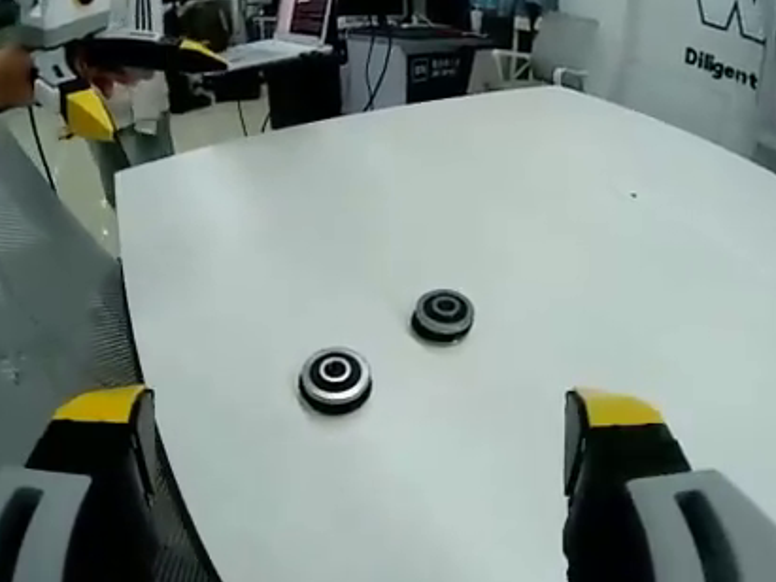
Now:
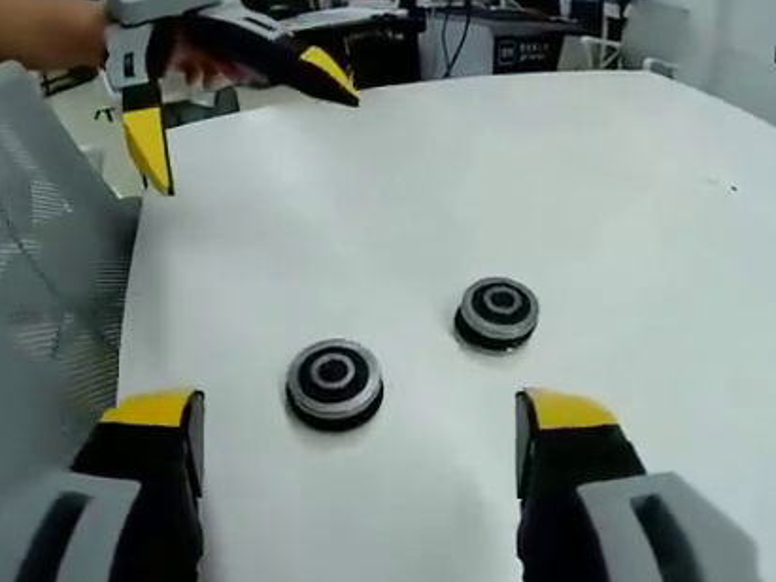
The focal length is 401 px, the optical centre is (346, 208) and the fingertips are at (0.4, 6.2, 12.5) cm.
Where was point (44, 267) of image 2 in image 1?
[37, 312]
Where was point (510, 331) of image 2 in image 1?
[454, 327]
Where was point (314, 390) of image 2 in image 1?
[323, 383]
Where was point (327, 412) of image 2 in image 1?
[335, 399]
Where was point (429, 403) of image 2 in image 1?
[402, 389]
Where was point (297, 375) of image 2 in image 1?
[308, 374]
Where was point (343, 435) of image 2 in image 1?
[344, 417]
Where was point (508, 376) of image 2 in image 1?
[457, 362]
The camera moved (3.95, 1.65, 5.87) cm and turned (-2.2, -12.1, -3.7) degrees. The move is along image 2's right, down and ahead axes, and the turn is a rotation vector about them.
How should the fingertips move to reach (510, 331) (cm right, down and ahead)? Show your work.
In image 1: (454, 327)
Lens distortion: too large to triangulate
Estimated depth ≈ 17.9 cm
Right of the camera ≈ 8.1 cm
Down from the camera ≈ 6.1 cm
Offset = (right, down, depth) - fingertips = (8.1, 6.1, 17.9) - (0.4, 6.2, 12.5) = (7.7, -0.1, 5.4) cm
Between the fingers? no
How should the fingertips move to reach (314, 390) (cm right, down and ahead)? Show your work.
In image 1: (323, 383)
Lens distortion: small
Corrected for the turn = (323, 383) rotated by (2.2, 12.1, 3.7) degrees = (397, 367)
Parallax in x = 397 - 314 = 83 px
Pixels from centre = 397 - 346 = 51 px
Depth = (focal length * move right - pixels from centre * move ahead) / parallax = (401 * 3.95 - 51 * 5.87) / 83 = (1583.95 - 299.37) / 83 = 1284.58 / 83 = 15.5 cm
Right of the camera ≈ -1.3 cm
Down from the camera ≈ 7.5 cm
Offset = (right, down, depth) - fingertips = (-1.3, 7.5, 15.5) - (0.4, 6.2, 12.5) = (-1.7, 1.3, 3.0) cm
Between the fingers? no
